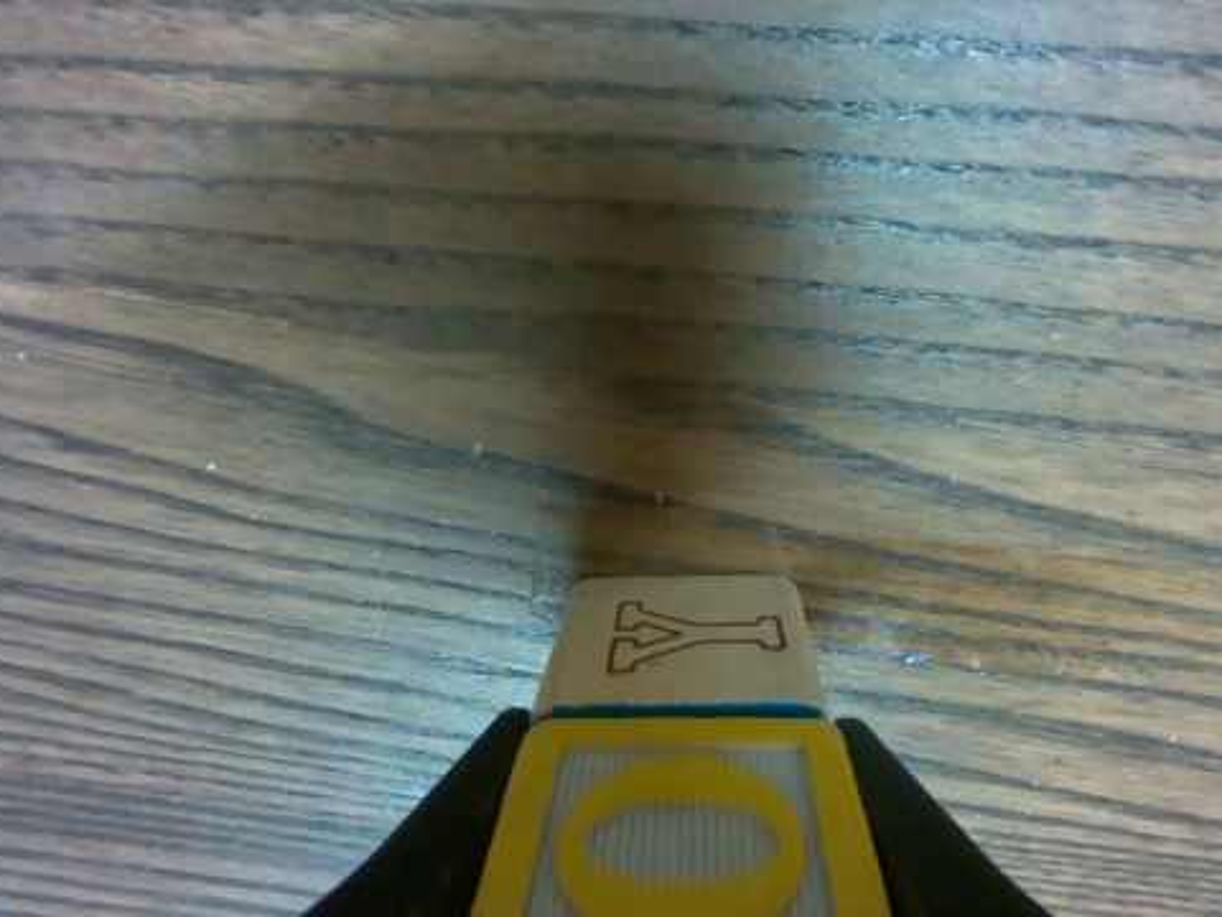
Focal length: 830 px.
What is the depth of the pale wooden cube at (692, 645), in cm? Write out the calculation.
Physical size ≈ 2.8 cm
Endpoints: (556, 645), (810, 645)
Size in pixels = 810 − 556 = 254 px
Distance from the camera = focal length × physical size ÷ size in pixels = 830 × 2.8 ÷ 254 = 9.1 cm
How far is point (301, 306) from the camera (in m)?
0.101
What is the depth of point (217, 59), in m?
0.094
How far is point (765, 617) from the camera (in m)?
0.095
